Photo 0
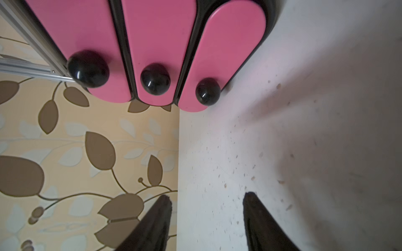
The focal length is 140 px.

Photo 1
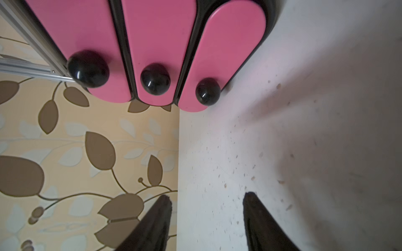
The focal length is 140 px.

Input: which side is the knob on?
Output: left
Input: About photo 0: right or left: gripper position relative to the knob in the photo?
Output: right
